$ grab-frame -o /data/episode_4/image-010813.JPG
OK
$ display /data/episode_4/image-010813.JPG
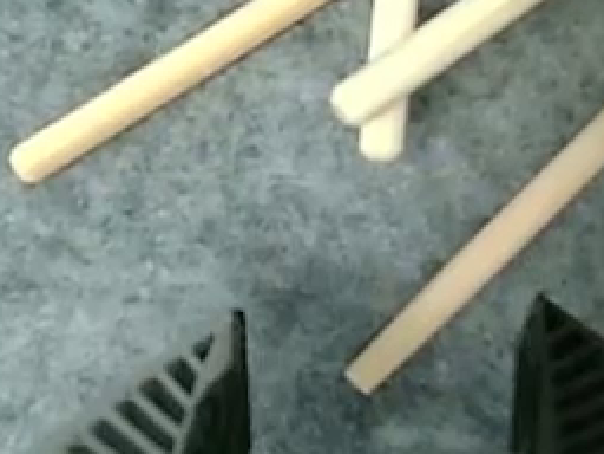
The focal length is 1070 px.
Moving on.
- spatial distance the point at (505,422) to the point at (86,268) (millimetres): 51
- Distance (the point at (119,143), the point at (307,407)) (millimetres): 37
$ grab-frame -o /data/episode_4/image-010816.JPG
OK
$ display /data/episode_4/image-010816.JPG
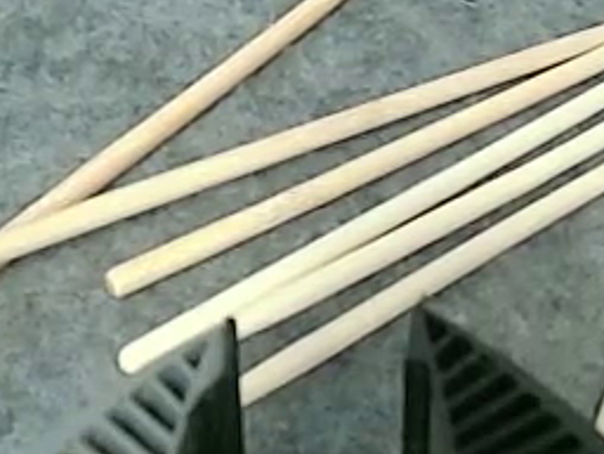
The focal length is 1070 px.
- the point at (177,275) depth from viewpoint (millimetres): 172
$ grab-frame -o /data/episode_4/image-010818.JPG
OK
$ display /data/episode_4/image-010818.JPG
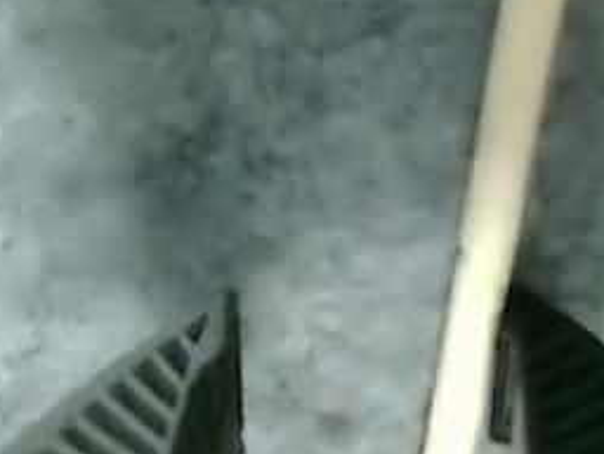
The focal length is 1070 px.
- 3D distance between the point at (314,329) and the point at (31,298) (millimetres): 34
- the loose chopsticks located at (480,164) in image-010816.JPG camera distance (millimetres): 187
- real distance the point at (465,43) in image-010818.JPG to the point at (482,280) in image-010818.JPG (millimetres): 29
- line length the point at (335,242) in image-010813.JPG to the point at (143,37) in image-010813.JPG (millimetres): 32
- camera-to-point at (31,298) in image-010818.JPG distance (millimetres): 128
